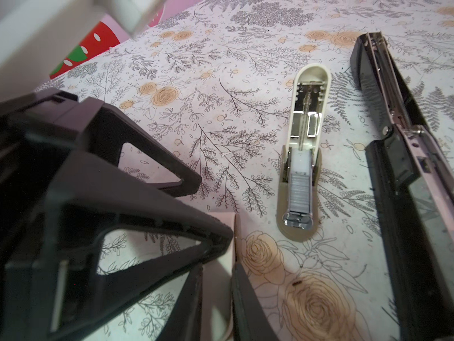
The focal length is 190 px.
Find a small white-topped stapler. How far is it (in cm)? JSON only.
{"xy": [301, 158], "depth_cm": 14.4}
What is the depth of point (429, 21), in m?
0.26
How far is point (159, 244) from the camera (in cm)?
14.8
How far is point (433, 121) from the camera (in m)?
0.17
